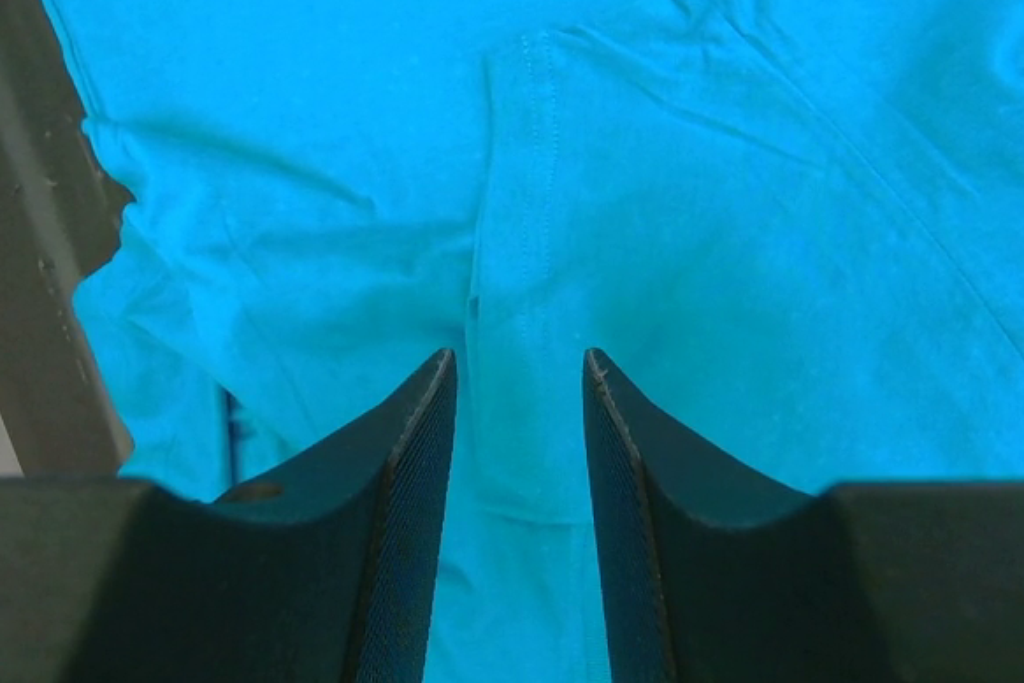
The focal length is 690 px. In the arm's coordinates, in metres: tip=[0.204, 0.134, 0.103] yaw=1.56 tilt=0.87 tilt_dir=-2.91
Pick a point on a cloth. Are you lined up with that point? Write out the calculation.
Cloth: pixel (775, 176)
Spot straight below the gripper: (585, 327)
Offset right in the image ≈ 0.057 m
Offset up in the image ≈ 0.047 m
Image right, in the arm's axes = (cos(yaw), sin(yaw)) = (cos(1.56), sin(1.56)) = (0.011, 1.000)
Image up, in the arm's axes = (-sin(yaw), cos(yaw)) = (-1.000, 0.011)
Move = offset right · image right + offset up · image up = 0.057 · (0.011, 1.000) + 0.047 · (-1.000, 0.011) = (-0.046, 0.058) m
Goal = tip + move = (0.204, 0.134) + (-0.046, 0.058) = (0.158, 0.192) m
Distance to move = √((-0.046)² + 0.058²) = 0.074 m
Lined up (within 0.02 m)? 0.074 ≥ 0.02, so no
